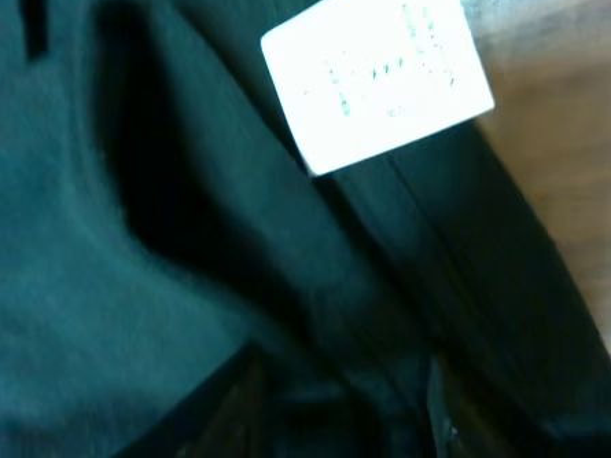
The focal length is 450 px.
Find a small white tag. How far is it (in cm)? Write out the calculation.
Location: (372, 59)
Edges: (280, 97), (469, 29)
Apparent size = sqrt((469 - 280)^2 + (97 - 29)^2) = 201 px
Real size: about 3.7 cm
Depth = focal length * real size / apparent size = 450 * 3.7 / 201 = 8.3 cm
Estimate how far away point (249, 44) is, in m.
0.09
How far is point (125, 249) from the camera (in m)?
0.10
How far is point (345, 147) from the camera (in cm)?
8.6
